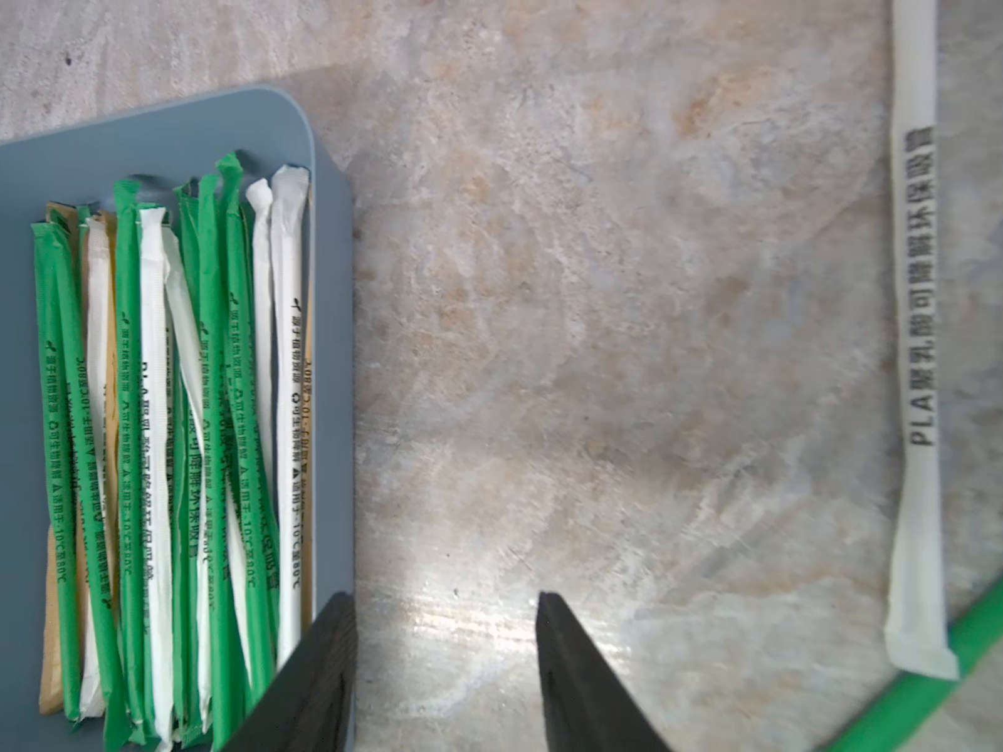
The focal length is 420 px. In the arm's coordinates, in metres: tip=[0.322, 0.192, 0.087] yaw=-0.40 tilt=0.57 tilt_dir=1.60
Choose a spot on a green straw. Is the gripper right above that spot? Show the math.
Green straw: at (883, 727)
Spot straight below the gripper: (505, 523)
Gap right in the image ≈ 0.120 m
Gap up in the image ≈ -0.049 m
Image right, in the arm's axes = (cos(yaw), sin(yaw)) = (cos(-0.40), sin(-0.40)) = (0.921, -0.389)
Image up, in the arm's axes = (-sin(yaw), cos(yaw)) = (0.389, 0.921)
Move = gap right × image right + gap up × image up = 0.120 × (0.921, -0.389) + (-0.049) × (0.389, 0.921) = (0.091, -0.092) m
Goal = tip + move = (0.322, 0.192) + (0.091, -0.092) = (0.413, 0.100) m
Length of the move = √(0.091² + (-0.092)²) = 0.129 m
Lined up (within 0.02 m)? 0.129 ≥ 0.02, so no
